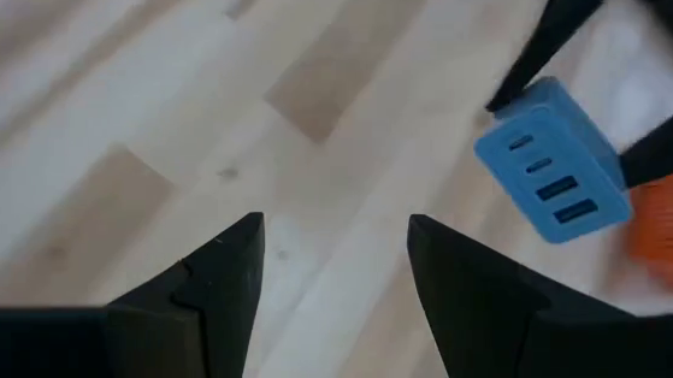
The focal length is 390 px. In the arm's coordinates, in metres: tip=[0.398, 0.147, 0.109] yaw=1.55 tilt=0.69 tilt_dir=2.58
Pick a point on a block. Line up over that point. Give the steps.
Block: at (552, 173)
Spot straight below the gripper: (235, 239)
Error right in the picture ~ 0.071 m
Error up in the picture ~ 0.018 m
Picture right, in the arm's axes = (cos(yaw), sin(yaw)) = (cos(1.55), sin(1.55)) = (0.021, 1.000)
Picture up, in the arm's axes = (-sin(yaw), cos(yaw)) = (-1.000, 0.021)
Move = error right * picture right + error up * picture up = 0.071 * (0.021, 1.000) + 0.018 * (-1.000, 0.021) = (-0.017, 0.071) m
New position = tip + move = (0.398, 0.147) + (-0.017, 0.071) = (0.381, 0.218) m
Length of the move = sqrt((-0.017)**2 + 0.071**2) = 0.073 m
Lined up before the move (within 0.02 m)? 0.073 >= 0.02, so no
